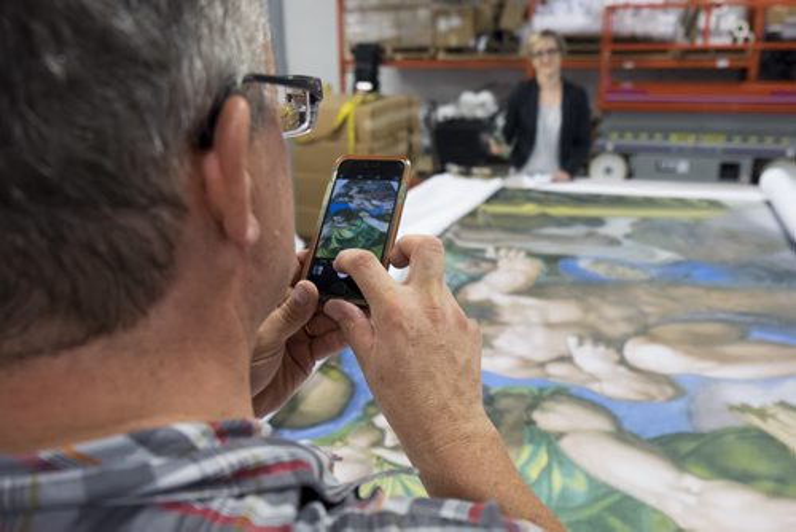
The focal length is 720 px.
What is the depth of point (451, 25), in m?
3.88
